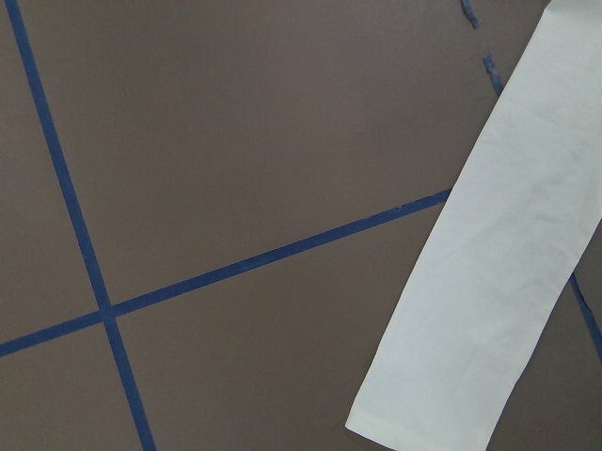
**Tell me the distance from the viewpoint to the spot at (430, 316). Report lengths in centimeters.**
38.0 centimeters.

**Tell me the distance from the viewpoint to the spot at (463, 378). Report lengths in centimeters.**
37.5 centimeters.

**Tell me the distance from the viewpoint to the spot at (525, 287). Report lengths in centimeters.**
38.9 centimeters.

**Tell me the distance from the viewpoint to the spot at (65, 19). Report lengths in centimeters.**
37.7 centimeters.

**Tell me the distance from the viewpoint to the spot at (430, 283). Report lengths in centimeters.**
38.3 centimeters.

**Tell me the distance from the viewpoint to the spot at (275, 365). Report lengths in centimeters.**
36.3 centimeters.

